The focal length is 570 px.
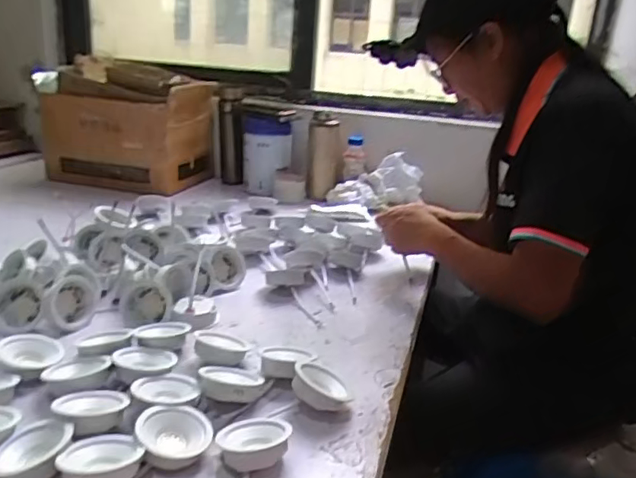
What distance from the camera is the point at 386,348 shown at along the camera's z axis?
0.776 m

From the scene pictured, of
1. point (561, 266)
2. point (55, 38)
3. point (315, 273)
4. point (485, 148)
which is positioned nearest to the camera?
point (561, 266)

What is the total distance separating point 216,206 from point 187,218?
127mm

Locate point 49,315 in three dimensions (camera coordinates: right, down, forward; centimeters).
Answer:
(-37.7, 10.8, 79.6)

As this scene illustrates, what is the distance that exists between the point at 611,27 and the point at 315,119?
72.0 cm

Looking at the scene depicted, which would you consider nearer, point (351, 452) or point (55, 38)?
point (351, 452)

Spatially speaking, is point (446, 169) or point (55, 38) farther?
point (55, 38)

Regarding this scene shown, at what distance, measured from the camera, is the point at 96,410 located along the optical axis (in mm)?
581

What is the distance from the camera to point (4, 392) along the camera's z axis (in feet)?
1.949

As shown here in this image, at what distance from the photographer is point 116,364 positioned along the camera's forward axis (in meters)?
0.646

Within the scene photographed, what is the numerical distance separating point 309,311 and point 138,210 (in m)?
0.606

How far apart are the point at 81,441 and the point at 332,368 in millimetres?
299

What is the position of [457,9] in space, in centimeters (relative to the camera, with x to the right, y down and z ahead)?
(22.4, -36.7, 90.5)

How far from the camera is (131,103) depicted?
1.404 m

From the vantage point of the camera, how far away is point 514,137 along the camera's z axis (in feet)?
2.670

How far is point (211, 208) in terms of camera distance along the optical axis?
1.278 m

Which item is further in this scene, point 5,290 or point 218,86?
point 218,86

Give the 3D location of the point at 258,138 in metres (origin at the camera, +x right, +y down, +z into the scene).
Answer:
(-0.155, -0.262, 1.469)

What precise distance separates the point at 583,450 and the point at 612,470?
0.164 feet

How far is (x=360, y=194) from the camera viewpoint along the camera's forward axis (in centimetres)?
141.9

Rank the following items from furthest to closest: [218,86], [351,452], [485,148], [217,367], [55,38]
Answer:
[55,38] → [218,86] → [485,148] → [217,367] → [351,452]

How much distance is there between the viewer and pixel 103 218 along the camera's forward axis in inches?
39.21

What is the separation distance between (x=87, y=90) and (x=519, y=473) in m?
1.305
